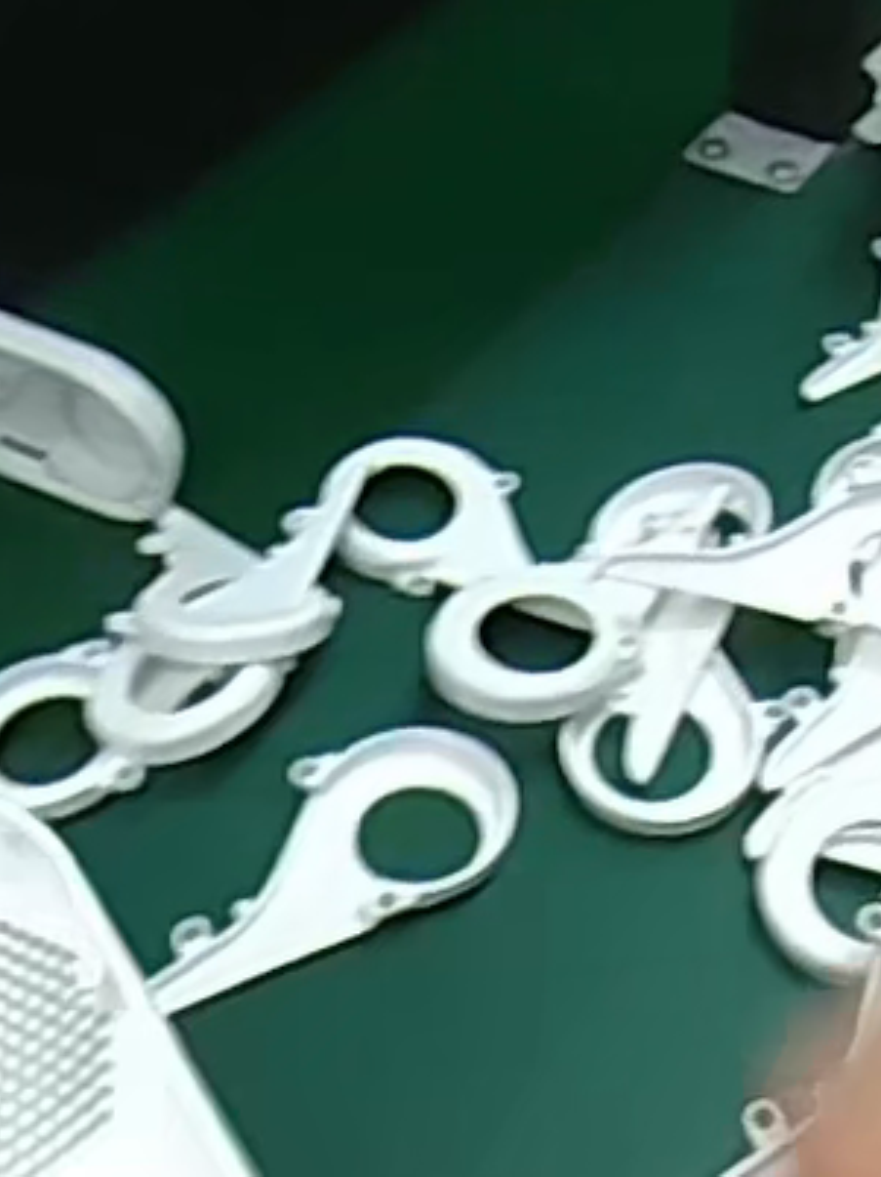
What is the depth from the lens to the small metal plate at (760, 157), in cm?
57.9
